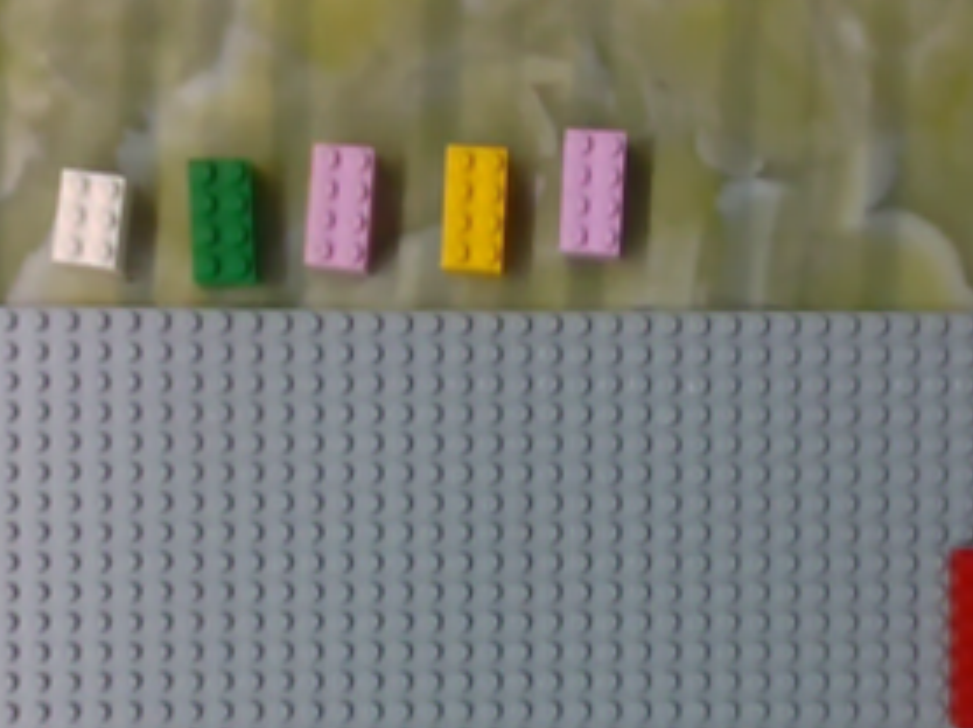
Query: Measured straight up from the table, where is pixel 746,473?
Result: 0.0 cm
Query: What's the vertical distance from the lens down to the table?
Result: 42.3 cm
